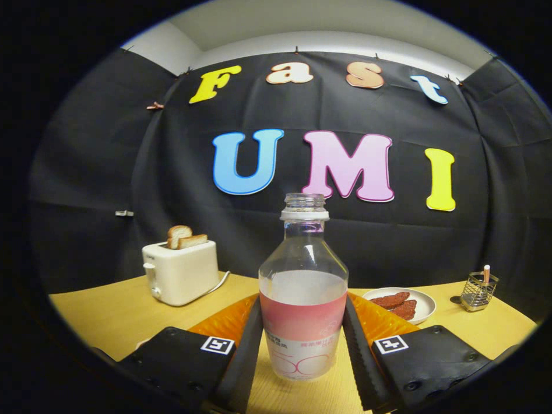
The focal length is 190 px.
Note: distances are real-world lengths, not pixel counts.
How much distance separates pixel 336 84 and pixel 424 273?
1035mm

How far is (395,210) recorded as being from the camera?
1.943ft

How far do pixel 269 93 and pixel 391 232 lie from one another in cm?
88.4

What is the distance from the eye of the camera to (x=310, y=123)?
2.290 feet

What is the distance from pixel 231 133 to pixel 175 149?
0.349 meters

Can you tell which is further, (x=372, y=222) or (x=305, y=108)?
(x=305, y=108)

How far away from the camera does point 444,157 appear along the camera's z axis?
546mm

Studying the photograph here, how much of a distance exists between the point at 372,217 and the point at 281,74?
2.982ft

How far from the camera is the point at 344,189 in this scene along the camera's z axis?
25.31 inches

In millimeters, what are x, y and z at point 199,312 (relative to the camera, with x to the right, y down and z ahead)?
(-186, 266, 347)

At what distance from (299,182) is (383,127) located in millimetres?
440

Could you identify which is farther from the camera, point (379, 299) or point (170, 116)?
point (170, 116)

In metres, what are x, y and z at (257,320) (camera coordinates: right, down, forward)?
(-0.015, 0.084, 0.103)

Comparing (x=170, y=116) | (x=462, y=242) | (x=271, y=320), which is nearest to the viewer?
(x=271, y=320)

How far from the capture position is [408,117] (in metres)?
0.597

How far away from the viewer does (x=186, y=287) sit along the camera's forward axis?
406mm

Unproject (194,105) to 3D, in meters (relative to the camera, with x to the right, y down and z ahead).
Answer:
(-0.502, -0.672, 0.887)

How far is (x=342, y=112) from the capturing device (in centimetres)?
67.0

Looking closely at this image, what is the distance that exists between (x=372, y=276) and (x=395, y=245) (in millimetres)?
158

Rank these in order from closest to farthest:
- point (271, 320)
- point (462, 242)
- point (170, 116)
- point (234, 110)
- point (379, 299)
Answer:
point (271, 320)
point (379, 299)
point (462, 242)
point (234, 110)
point (170, 116)

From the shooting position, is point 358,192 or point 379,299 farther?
point 358,192

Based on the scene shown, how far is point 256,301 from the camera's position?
0.124m

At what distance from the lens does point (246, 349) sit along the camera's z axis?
6.7 centimetres
